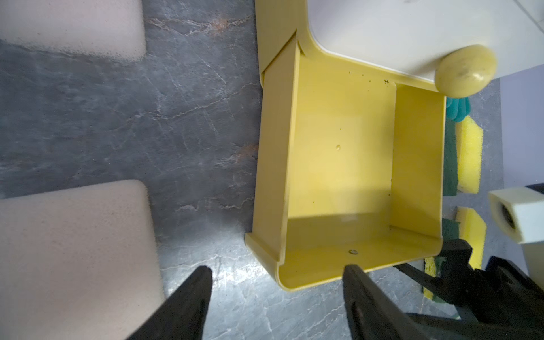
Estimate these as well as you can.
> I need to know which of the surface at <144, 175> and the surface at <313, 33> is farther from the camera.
the surface at <144, 175>
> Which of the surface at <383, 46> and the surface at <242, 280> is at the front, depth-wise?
the surface at <383, 46>
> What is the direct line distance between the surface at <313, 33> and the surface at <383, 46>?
approx. 41 millimeters
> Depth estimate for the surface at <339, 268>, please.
approx. 147 millimeters
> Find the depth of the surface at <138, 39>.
approx. 126 millimeters
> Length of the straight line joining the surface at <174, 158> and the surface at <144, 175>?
approx. 22 millimeters
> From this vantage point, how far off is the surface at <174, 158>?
approx. 141 millimeters
